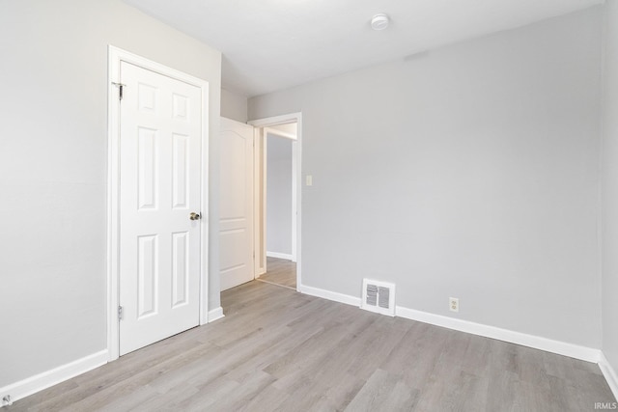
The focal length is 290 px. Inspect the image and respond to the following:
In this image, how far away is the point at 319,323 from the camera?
8.77 feet

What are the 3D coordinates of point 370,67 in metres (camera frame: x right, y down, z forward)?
(0.65, -1.47, 3.02)

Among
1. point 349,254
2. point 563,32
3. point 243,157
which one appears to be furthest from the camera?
point 243,157

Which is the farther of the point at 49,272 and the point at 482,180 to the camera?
the point at 482,180

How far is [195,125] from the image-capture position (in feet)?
8.28

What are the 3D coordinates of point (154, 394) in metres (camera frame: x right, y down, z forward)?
(-0.91, 1.11, 1.68)

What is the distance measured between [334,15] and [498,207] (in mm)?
2030

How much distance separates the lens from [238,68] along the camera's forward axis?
3100mm

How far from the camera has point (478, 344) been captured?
2287mm

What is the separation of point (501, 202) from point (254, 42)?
2543mm

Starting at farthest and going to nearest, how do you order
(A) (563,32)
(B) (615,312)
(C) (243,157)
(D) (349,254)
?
(C) (243,157), (D) (349,254), (A) (563,32), (B) (615,312)

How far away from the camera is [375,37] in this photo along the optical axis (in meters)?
2.46

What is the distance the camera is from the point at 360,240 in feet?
10.2

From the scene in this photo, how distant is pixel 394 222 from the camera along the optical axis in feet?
9.52

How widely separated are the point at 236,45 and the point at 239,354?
2628mm

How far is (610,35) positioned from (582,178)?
3.08ft

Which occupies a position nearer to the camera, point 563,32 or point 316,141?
point 563,32

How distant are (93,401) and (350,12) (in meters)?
3.02

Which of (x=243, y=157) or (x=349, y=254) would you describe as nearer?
(x=349, y=254)

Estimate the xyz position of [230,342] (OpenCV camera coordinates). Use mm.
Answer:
(-637, 1102, 2309)

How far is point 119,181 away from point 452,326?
2977 mm

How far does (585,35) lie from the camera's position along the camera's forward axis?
2076 millimetres

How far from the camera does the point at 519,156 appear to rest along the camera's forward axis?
230 centimetres
